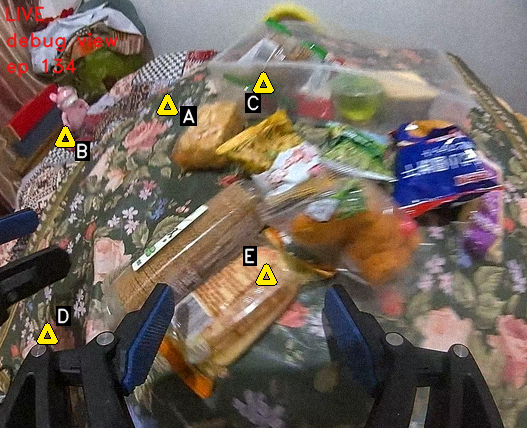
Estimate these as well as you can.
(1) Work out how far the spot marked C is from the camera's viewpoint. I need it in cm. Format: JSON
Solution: {"estimate_cm": 20.6}
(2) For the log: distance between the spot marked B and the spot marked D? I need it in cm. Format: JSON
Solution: {"estimate_cm": 90.4}
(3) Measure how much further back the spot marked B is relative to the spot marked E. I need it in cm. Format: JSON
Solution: {"estimate_cm": 59.1}
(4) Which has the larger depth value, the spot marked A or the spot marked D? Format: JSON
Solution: {"estimate": "spot marked A"}
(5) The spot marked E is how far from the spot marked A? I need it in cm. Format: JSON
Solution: {"estimate_cm": 28.5}
